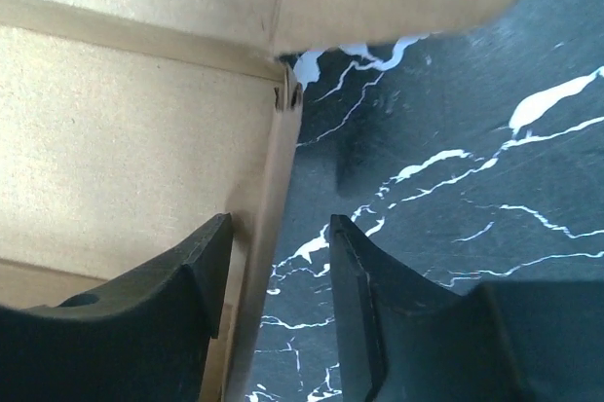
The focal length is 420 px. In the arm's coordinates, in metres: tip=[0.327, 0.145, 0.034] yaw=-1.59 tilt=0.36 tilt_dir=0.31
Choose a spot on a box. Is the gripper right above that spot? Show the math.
Box: pixel (91, 125)
Where the gripper would land: (284, 194)
Offset right in the picture ~ -0.067 m
Offset up in the picture ~ 0.031 m
Picture right, in the arm's axes = (cos(yaw), sin(yaw)) = (cos(-1.59), sin(-1.59)) = (-0.019, -1.000)
Picture up, in the arm's axes = (-sin(yaw), cos(yaw)) = (1.000, -0.019)
Move = offset right * picture right + offset up * picture up = -0.067 * (-0.019, -1.000) + 0.031 * (1.000, -0.019) = (0.032, 0.066) m
New position = tip + move = (0.327, 0.145) + (0.032, 0.066) = (0.359, 0.211) m
Length of the move = sqrt(0.032**2 + 0.066**2) = 0.073 m
Lined up (within 0.02 m)? 0.073 >= 0.02, so no
